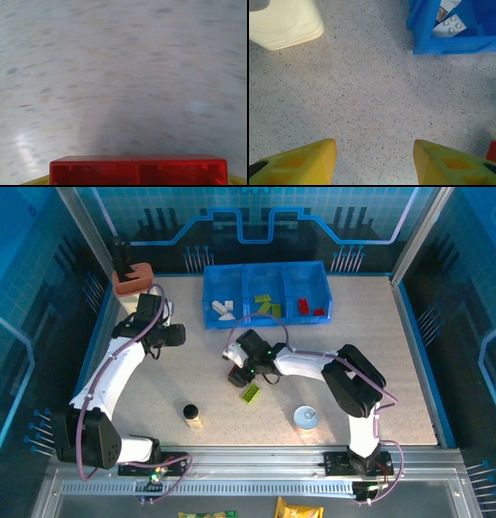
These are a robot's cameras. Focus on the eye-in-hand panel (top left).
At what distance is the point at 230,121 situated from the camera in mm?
116

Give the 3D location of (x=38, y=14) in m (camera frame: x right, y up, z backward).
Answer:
(-0.055, 0.051, -0.144)

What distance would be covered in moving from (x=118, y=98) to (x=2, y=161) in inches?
3.13

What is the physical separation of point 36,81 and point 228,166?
4.92 inches

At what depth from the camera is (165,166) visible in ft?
0.26

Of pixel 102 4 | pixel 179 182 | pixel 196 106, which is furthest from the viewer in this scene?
pixel 102 4

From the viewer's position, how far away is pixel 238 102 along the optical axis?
0.12m

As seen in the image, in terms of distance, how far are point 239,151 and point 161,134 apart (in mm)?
45

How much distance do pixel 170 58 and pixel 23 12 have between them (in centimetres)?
10.2

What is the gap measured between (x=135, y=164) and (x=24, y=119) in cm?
8.6

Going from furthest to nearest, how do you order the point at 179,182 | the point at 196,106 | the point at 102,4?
the point at 102,4
the point at 196,106
the point at 179,182

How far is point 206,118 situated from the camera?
0.386 ft

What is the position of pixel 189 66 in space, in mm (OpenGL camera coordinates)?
(40, 16, -125)

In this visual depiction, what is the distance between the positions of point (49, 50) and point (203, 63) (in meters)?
0.10

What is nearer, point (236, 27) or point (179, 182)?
point (179, 182)

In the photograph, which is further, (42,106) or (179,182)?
(42,106)

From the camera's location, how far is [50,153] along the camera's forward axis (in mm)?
124

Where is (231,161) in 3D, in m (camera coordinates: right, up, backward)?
(0.061, -0.039, -0.111)

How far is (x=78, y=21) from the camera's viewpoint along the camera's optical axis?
140 mm

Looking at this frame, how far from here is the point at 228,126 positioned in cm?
11.5

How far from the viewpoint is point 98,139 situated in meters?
0.12

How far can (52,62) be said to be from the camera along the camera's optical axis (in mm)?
136
